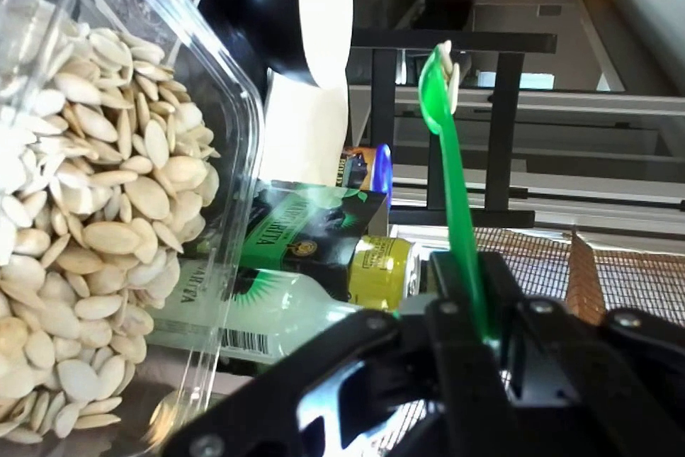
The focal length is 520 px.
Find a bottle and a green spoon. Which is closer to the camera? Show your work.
Bottle: pixel (280, 308), depth ≈ 25.8 cm
Green spoon: pixel (466, 244), depth ≈ 16.1 cm
Compare the depths: 16.1 < 25.8
Closer to the camera: green spoon
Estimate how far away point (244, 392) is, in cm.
9.6
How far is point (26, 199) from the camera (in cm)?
16.1
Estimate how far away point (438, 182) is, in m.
1.097
